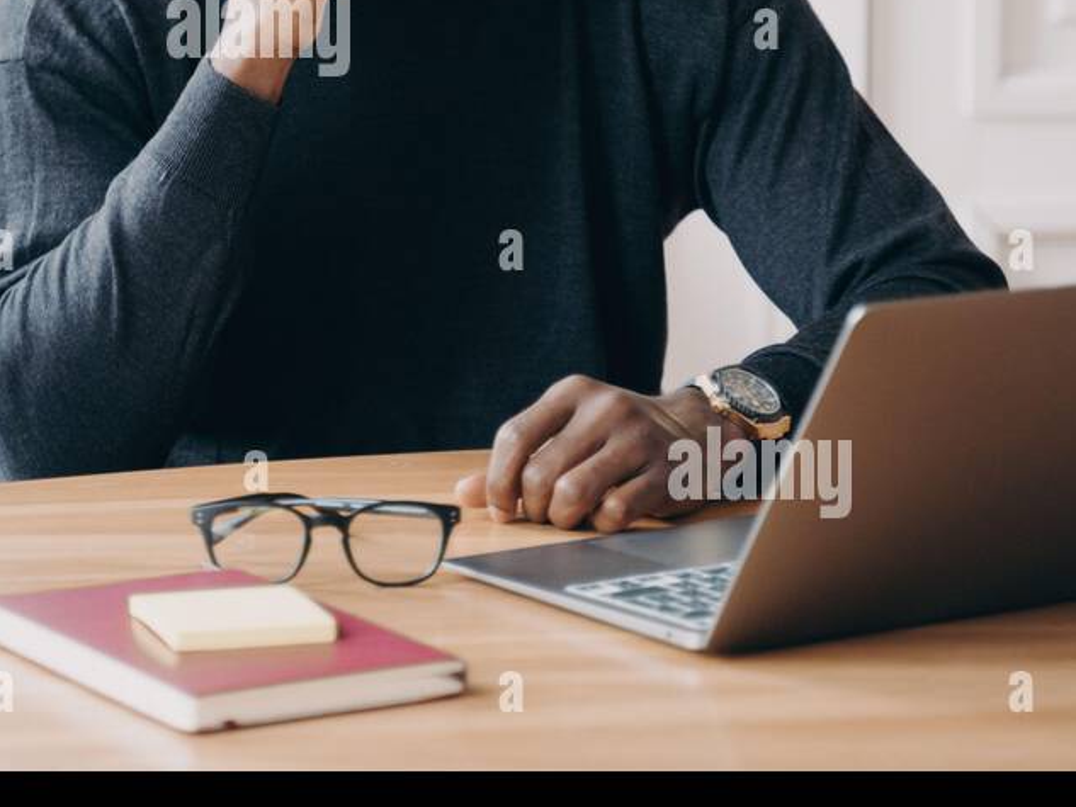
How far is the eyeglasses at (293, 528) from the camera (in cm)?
123.6
